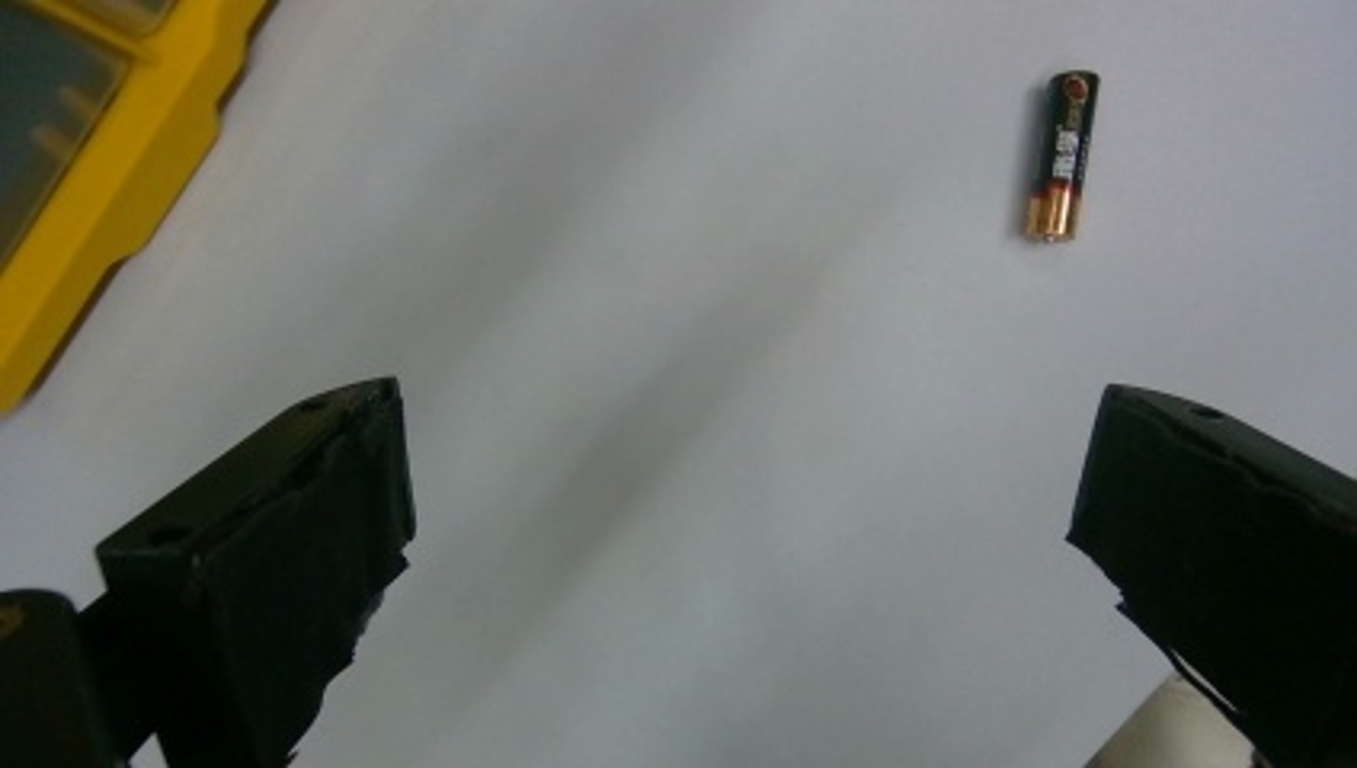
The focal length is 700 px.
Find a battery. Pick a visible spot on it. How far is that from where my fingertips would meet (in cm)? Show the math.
Where the fingertips would meet: at (737, 430), depth ≈ 11.4 cm
Battery: at (1070, 88), depth ≈ 20.6 cm
Forward = object depth - fingertip depth = 20.6 - 11.4 = 9.2 cm
Right of the fingertips ≈ 10.8 cm
Down from the fingertips ≈ -9.6 cm
Straight-line distance = √(forward² + right² + down²) = √(9.2² + 10.8² + (-9.6)²) = 17.1 cm
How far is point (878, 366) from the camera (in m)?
0.225
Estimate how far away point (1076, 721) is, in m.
0.229
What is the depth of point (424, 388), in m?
0.234
